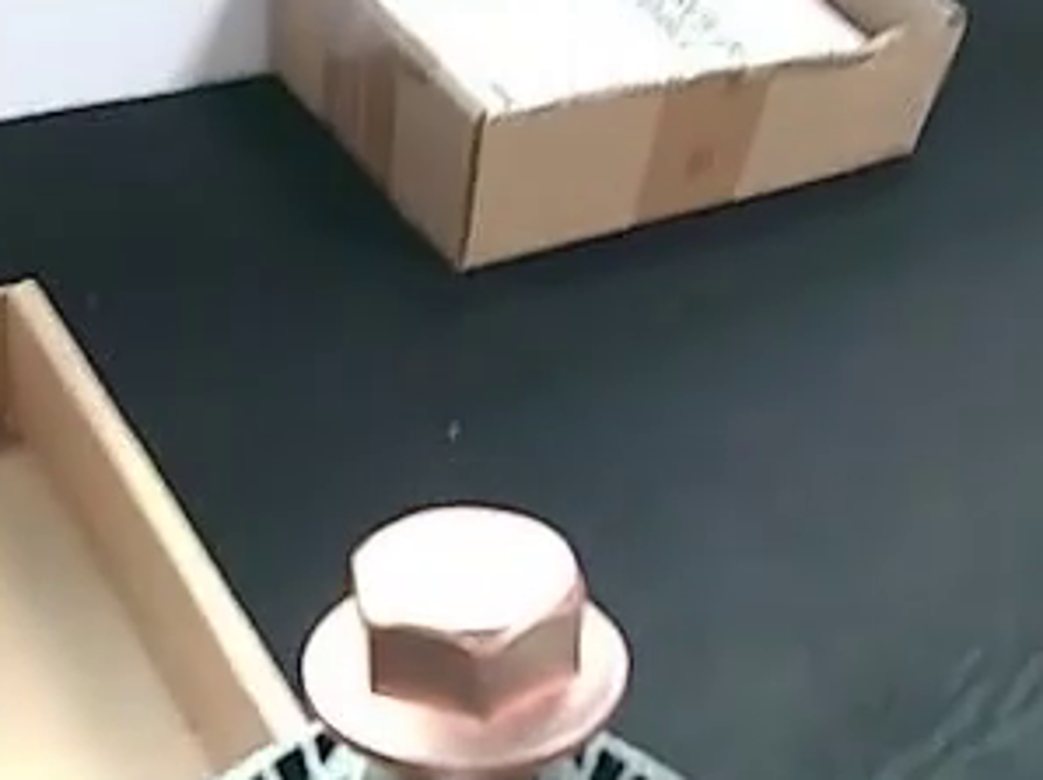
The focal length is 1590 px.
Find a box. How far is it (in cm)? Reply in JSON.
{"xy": [519, 183], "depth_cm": 48.1}
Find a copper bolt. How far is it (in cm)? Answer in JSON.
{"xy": [463, 666], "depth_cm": 10.9}
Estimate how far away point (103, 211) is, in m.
0.468
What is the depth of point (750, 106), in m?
0.533
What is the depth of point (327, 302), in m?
0.464
